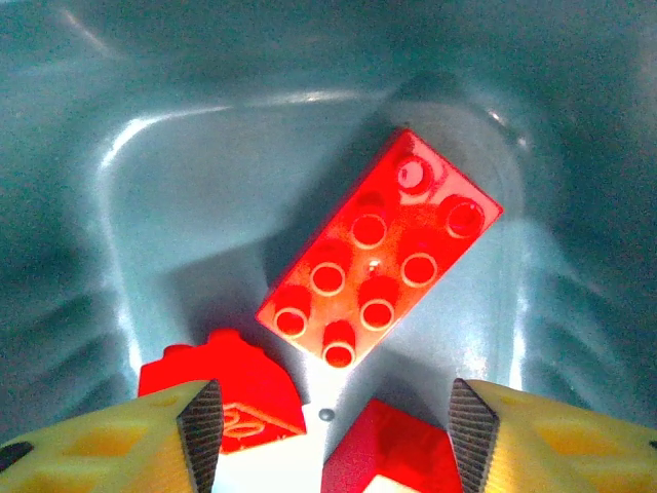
The point at [226, 297] lies at roughly 13.0 centimetres from the camera.
Between the point at [293, 397] and the point at [505, 451], the nearer to the camera turns out to be the point at [505, 451].
The estimated depth of the point at [169, 142] from the camera is 11.6 centimetres.
The point at [505, 451] and the point at [237, 314] sit about 9.0 centimetres from each other.
From where the picture was taken, the point at [237, 314] is about 13.2 centimetres away.
Measured from the camera, the point at [51, 408] is 11.4 centimetres away.
In this image, the depth of the point at [108, 240] is roughly 12.7 centimetres.
From the point at [293, 397] to the point at [51, 408] it is 7.0 centimetres.
